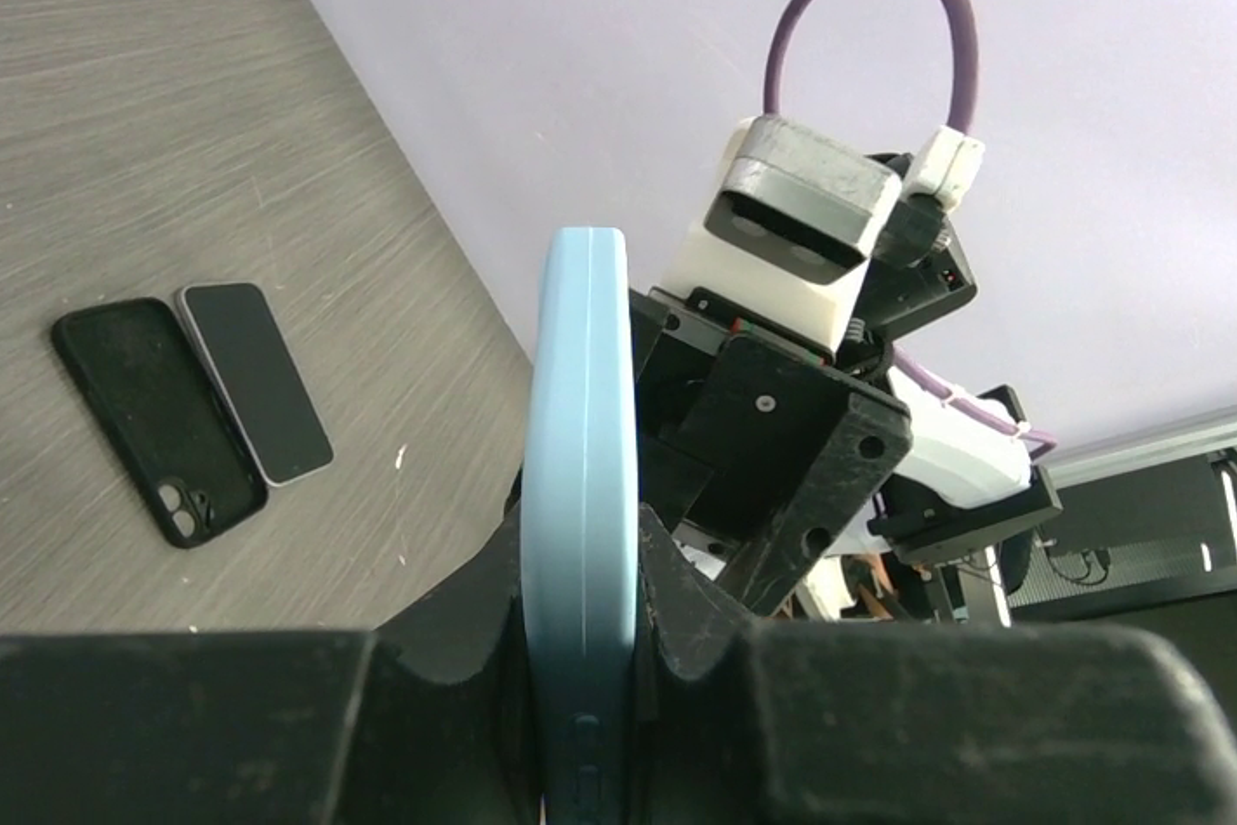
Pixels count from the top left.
I'm curious how long the phone case located at (120, 343) is. [inches] Answer: About 6.0 inches.
what depth is the phone case located at (120, 343) at
[inches] Answer: Approximately 17.6 inches.
